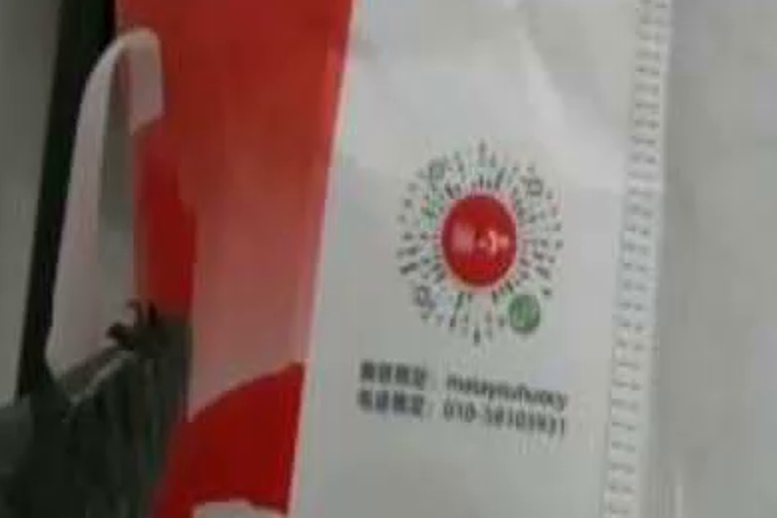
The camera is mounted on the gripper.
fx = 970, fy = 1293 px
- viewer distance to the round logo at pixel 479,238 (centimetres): 27.6
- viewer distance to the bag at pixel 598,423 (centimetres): 26.7
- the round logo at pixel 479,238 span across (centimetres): 4.6
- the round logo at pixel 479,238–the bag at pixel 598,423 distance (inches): 2.0
